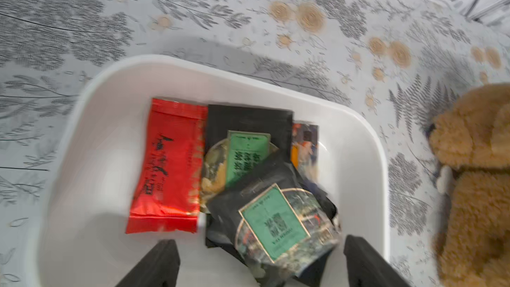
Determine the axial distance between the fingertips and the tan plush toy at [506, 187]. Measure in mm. About 129 mm.
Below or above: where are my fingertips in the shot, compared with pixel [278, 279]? Above.
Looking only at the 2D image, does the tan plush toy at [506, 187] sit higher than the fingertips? Yes.
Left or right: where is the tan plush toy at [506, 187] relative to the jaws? Right.
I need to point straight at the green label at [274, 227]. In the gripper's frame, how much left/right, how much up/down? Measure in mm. Right: 15 mm / down: 79 mm.
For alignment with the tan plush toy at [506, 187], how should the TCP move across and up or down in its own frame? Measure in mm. Right: 267 mm / down: 90 mm.
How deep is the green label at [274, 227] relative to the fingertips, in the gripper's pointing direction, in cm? About 7.4 cm.
